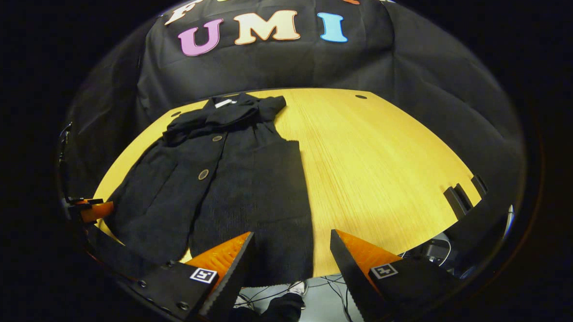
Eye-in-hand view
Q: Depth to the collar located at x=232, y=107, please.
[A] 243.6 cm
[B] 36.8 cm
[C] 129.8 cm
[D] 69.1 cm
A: B
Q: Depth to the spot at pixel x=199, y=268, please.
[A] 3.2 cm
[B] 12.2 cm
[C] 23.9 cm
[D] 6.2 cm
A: D
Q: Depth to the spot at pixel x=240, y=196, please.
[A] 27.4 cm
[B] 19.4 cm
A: B
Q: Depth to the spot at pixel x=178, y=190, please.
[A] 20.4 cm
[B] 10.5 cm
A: A
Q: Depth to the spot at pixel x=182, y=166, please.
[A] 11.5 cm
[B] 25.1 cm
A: B
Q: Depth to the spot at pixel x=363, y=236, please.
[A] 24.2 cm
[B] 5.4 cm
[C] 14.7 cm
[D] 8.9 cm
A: C
